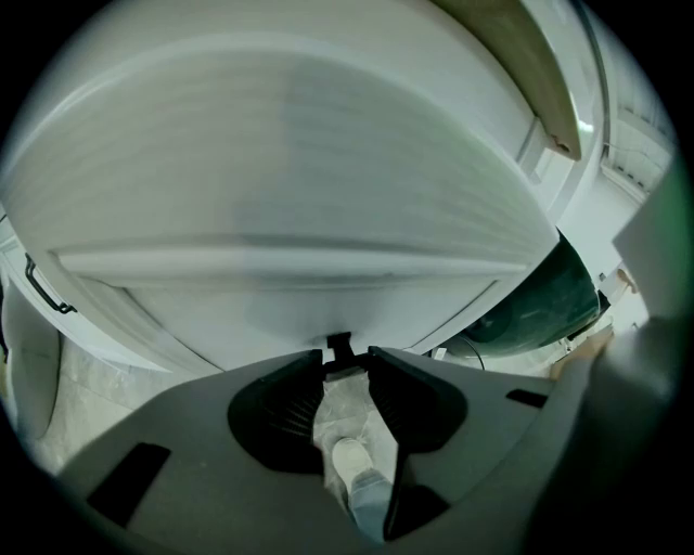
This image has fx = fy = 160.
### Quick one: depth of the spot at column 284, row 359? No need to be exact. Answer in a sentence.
The z-distance from the camera to the spot at column 284, row 359 is 8 cm.

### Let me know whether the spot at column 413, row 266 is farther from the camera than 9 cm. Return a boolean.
False

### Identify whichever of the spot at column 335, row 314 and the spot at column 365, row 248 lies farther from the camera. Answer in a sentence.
Between the spot at column 335, row 314 and the spot at column 365, row 248, the object deeper in the scene is the spot at column 335, row 314.

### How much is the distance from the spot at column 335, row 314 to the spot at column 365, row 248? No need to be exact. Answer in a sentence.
A straight line from the spot at column 335, row 314 to the spot at column 365, row 248 would be 5 cm long.

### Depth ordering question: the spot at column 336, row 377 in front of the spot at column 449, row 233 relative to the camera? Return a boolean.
False

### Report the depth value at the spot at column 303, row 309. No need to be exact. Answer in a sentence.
The distance between the lens and the spot at column 303, row 309 is 8 cm.

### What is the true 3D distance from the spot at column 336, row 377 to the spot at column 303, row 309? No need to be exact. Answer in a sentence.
The straight-line distance between the spot at column 336, row 377 and the spot at column 303, row 309 is 5 cm.

